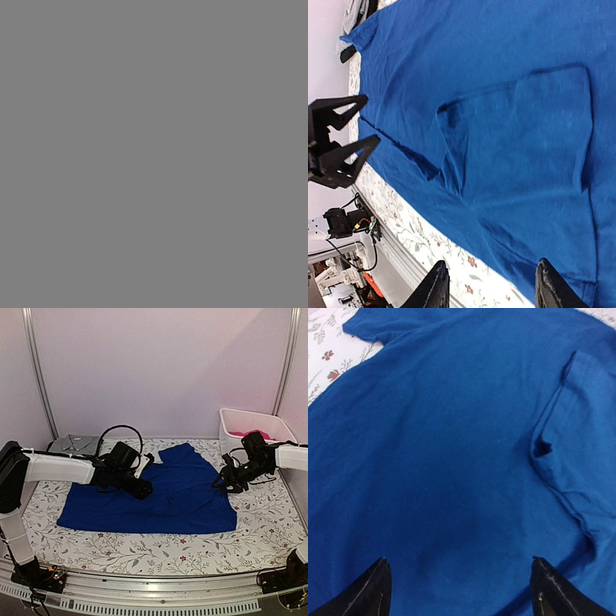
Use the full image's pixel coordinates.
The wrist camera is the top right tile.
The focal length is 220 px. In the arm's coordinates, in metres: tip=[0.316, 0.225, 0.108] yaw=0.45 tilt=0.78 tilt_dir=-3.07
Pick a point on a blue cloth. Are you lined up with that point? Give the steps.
Blue cloth: pixel (540, 130)
Where the gripper would land if lowered vertically: (573, 205)
Gap right in the picture ≈ -0.034 m
Gap up in the picture ≈ 0.055 m
Picture right, in the arm's axes = (cos(yaw), sin(yaw)) = (cos(0.45), sin(0.45)) = (0.900, 0.435)
Picture up, in the arm's axes = (-sin(yaw), cos(yaw)) = (-0.435, 0.900)
Move = gap right × picture right + gap up × picture up = -0.034 × (0.900, 0.435) + 0.055 × (-0.435, 0.900) = (-0.055, 0.035) m
New position = tip + move = (0.316, 0.225) + (-0.055, 0.035) = (0.261, 0.260) m
Length of the move = √((-0.055)² + 0.035²) = 0.065 m
Lined up (within 0.02 m)? 0.065 ≥ 0.02, so no
